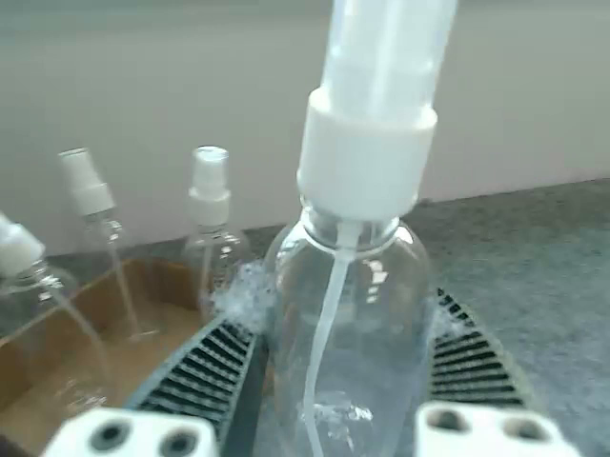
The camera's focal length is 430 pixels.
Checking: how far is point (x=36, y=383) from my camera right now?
About 0.283 meters.

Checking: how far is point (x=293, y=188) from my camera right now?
About 0.457 meters.

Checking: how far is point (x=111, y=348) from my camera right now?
About 0.309 meters.

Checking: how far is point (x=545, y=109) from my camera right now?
About 0.476 meters.

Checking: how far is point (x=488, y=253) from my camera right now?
About 0.385 meters.

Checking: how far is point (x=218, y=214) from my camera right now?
About 0.240 meters.

